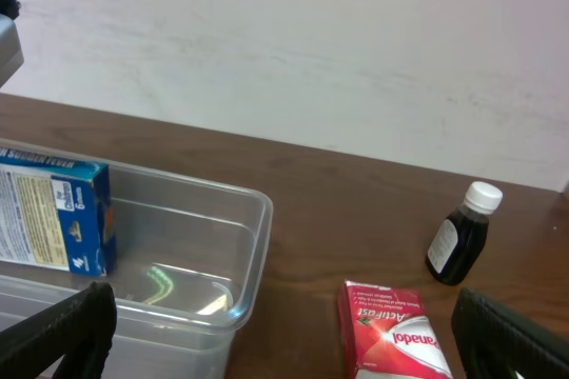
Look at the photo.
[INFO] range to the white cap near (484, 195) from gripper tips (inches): 11.9
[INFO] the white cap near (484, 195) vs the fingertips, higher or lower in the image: higher
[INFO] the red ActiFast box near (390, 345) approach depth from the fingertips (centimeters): 10.6
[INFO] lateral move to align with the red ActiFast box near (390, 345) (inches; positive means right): 3.0
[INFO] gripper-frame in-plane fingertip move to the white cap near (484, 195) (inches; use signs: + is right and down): [7.5, 2.8]
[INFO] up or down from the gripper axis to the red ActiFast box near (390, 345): down
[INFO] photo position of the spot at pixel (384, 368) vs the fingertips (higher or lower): lower
